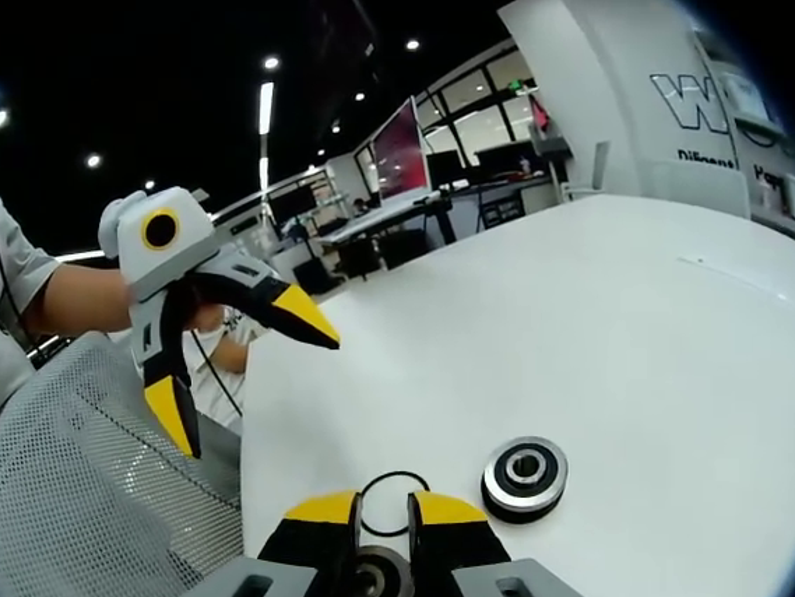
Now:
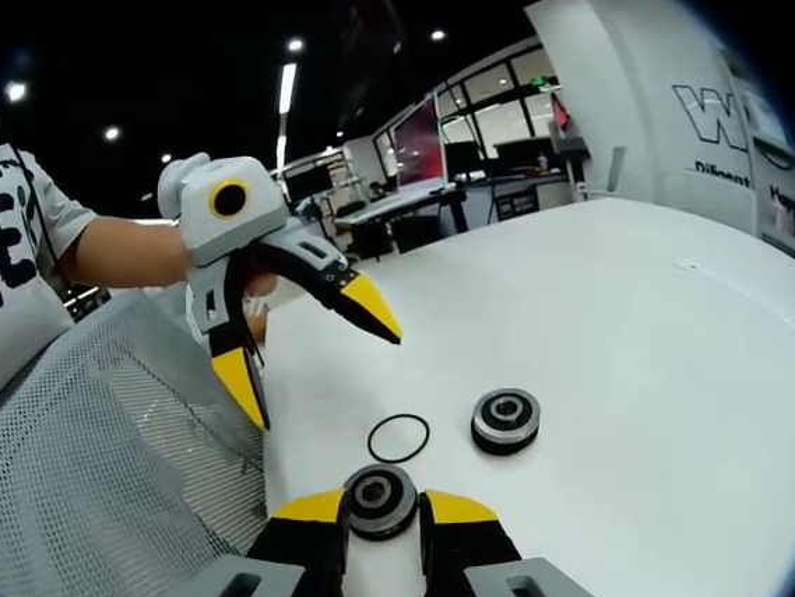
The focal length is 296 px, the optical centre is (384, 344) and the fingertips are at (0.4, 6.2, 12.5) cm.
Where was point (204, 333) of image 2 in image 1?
[140, 366]
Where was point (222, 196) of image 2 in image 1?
[152, 228]
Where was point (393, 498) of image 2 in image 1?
[390, 589]
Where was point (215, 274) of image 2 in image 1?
[154, 308]
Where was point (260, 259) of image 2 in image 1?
[201, 289]
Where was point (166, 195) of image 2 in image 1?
[105, 233]
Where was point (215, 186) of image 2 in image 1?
[146, 219]
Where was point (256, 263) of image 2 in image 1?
[198, 294]
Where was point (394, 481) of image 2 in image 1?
[387, 570]
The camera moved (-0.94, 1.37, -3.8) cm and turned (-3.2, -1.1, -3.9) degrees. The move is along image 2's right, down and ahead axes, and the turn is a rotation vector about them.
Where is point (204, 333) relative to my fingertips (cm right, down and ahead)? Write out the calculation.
Match in image 1: (140, 366)
Lens distortion: too large to triangulate
Depth by eye ≈ 15.9 cm
Right of the camera ≈ -11.1 cm
Down from the camera ≈ -0.7 cm
From the fingertips = (right, down, depth) - fingertips = (-11.1, -0.7, 15.9) - (0.4, 6.2, 12.5) = (-11.5, -6.9, 3.4) cm
Is that point where the fingertips would close? no
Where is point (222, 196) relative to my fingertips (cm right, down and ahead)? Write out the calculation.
Match in image 1: (152, 228)
Lens distortion: too large to triangulate
Depth by eye ≈ 15.5 cm
Right of the camera ≈ -10.6 cm
Down from the camera ≈ -9.7 cm
From the fingertips = (right, down, depth) - fingertips = (-10.6, -9.7, 15.5) - (0.4, 6.2, 12.5) = (-11.0, -15.9, 3.0) cm
Is that point where the fingertips would close? no
